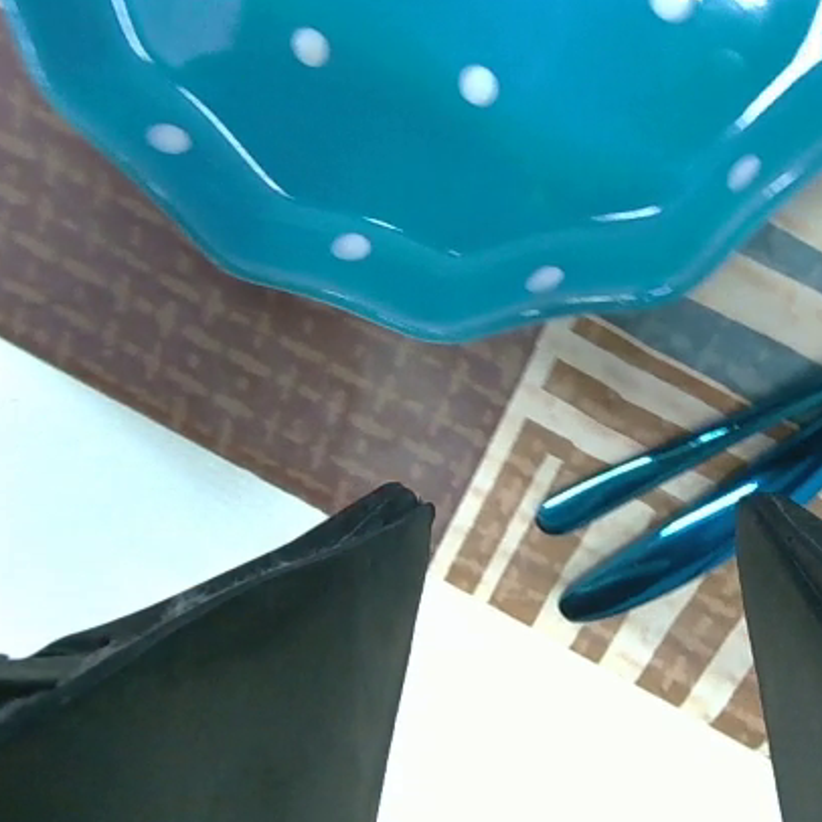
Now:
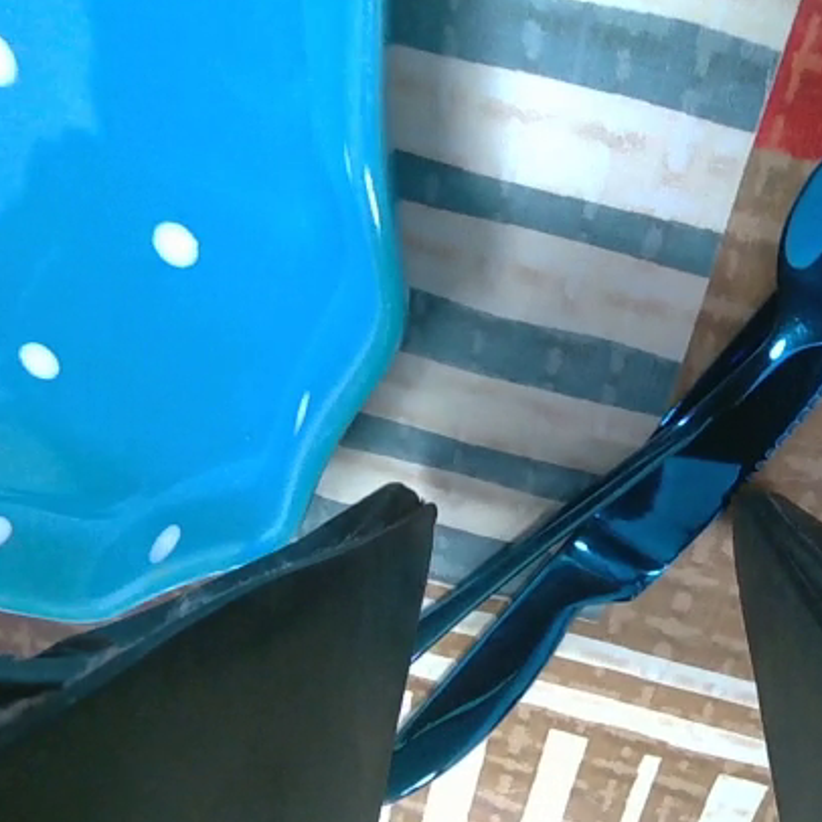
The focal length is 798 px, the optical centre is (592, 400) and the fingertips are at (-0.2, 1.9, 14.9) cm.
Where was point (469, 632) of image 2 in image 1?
[742, 456]
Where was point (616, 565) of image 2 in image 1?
out of view
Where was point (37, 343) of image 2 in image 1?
[485, 68]
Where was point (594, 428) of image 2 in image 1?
out of view
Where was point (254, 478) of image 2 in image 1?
[653, 241]
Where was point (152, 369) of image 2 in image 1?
[589, 116]
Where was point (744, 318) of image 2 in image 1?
out of view
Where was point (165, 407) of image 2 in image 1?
[582, 156]
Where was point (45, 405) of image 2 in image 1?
[470, 129]
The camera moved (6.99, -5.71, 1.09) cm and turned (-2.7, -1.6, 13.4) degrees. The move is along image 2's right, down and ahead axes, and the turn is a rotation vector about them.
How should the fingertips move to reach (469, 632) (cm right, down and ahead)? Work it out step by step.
Match in image 1: (742, 456)
Lens distortion: small
Without the rotation = (742, 456) rotated by (2.7, 1.6, -13.4) degrees = (769, 380)
Shift in x = 769 - 469 = 300 px
Pixels from centre = 769 - 592 = 177 px
Depth = (focal length * move right - pixels from centre * move ahead) / shift = (798 * 6.99 - 177 * 1.09) / 300 = (5578.02 - 192.93) / 300 = 5385.09 / 300 = 18.0 cm
Right of the camera = (x - centre x) * depth / focal length = (469 - 592) * 18.0 / 798 = -2.8 cm
Down from the camera = (y - centre y) * depth / focal length = (632 - 400) * 18.0 / 798 = 5.2 cm
From the fingertips = (right, down, depth) - fingertips = (-2.8, 5.2, 18.0) - (-0.2, 1.9, 14.9) = (-2.6, 3.3, 3.1) cm
Between the fingers? no
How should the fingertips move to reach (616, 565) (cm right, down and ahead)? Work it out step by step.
Match in image 1: out of view, so can't triangulate
Estimated depth: about 15.8 cm
Right of the camera = (x - centre x) * depth / focal length = (616 - 592) * 15.8 / 798 = 0.5 cm
Down from the camera = (y - centre y) * depth / focal length = (565 - 400) * 15.8 / 798 = 3.3 cm
From the fingertips = (right, down, depth) - fingertips = (0.5, 3.3, 15.8) - (-0.2, 1.9, 14.9) = (0.7, 1.4, 0.9) cm
Between the fingers? maybe
